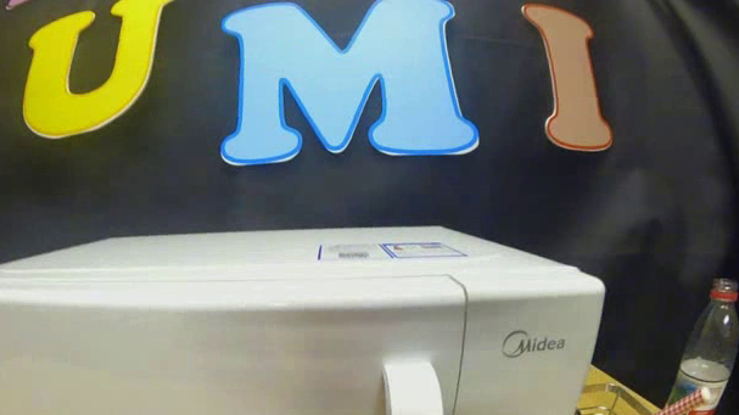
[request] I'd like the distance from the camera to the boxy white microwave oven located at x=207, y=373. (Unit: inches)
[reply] Roughly 5.3 inches.
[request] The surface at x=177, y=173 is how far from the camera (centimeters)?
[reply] It's about 49.8 centimeters away.
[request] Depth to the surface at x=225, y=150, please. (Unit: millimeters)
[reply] Its depth is about 501 millimeters.
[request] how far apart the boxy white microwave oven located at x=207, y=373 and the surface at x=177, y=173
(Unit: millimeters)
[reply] Close to 434 millimeters.
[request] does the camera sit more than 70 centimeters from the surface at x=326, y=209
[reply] No.
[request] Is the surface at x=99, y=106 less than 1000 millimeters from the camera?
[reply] Yes.
